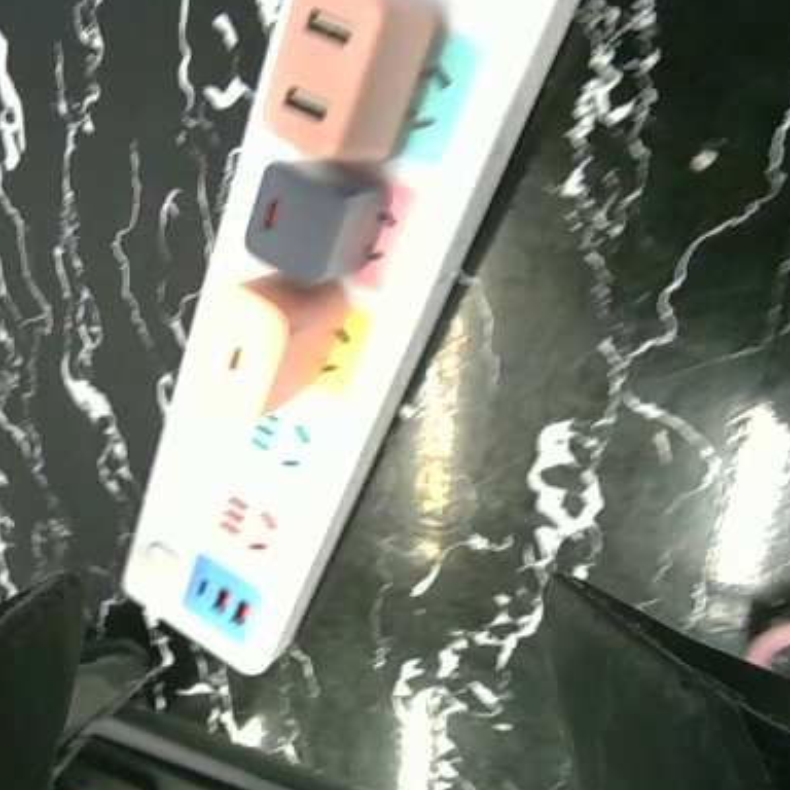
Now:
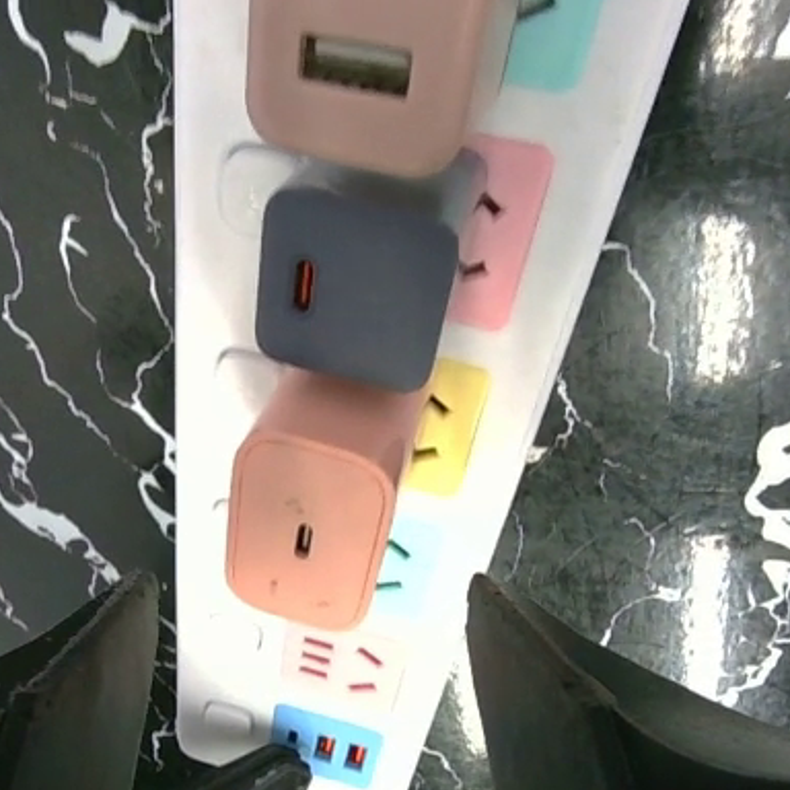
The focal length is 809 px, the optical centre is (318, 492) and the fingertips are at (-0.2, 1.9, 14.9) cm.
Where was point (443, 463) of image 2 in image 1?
[338, 375]
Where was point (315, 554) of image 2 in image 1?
[240, 369]
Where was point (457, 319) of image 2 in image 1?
[361, 281]
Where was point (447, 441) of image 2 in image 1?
[343, 361]
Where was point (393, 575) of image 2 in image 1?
[295, 454]
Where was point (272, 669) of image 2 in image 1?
[203, 521]
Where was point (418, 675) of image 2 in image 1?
[295, 544]
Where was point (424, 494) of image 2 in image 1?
[324, 394]
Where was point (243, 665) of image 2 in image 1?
[185, 514]
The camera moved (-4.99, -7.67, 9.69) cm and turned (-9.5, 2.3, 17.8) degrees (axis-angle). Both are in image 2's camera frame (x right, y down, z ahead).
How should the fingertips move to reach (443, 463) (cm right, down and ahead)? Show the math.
In image 1: (338, 375)
Lens distortion: small
Without the rotation = (338, 375) rotated by (9.5, -2.3, -17.8) degrees = (247, 240)
Parallax in y = 240 - 463 = -223 px
Pixels from centre = 240 - 492 = -252 px
Depth = (focal length * move down - pixels from centre * move ahead) / parallax = (809 * (-7.67) - (-252) * 9.69) / (-223) = (-6205.03 - (-2441.88)) / (-223) = -3763.15 / (-223) = 16.9 cm
Right of the camera = (x - centre x) * depth / focal length = (443 - 318) * 16.9 / 809 = 2.6 cm
Down from the camera = (y - centre y) * depth / focal length = (463 - 492) * 16.9 / 809 = -0.6 cm
Offset = (right, down, depth) - fingertips = (2.6, -0.6, 16.9) - (-0.2, 1.9, 14.9) = (2.8, -2.5, 2.0) cm
Between the fingers? no
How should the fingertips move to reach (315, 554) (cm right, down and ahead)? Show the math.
In image 1: (240, 369)
Lens distortion: small
Without the rotation = (240, 369) rotated by (9.5, -2.3, -17.8) degrees = (147, 265)
Parallax in y = 265 - 554 = -289 px
Pixels from centre = 265 - 492 = -227 px
Depth = (focal length * move down - pixels from centre * move ahead) / parallax = (809 * (-7.67) - (-227) * 9.69) / (-289) = (-6205.03 - (-2199.63)) / (-289) = -4005.4 / (-289) = 13.9 cm
Right of the camera = (x - centre x) * depth / focal length = (315 - 318) * 13.9 / 809 = -0.1 cm
Down from the camera = (y - centre y) * depth / focal length = (554 - 492) * 13.9 / 809 = 1.1 cm
Offset = (right, down, depth) - fingertips = (-0.1, 1.1, 13.9) - (-0.2, 1.9, 14.9) = (0.1, -0.8, -1.0) cm
Between the fingers? maybe
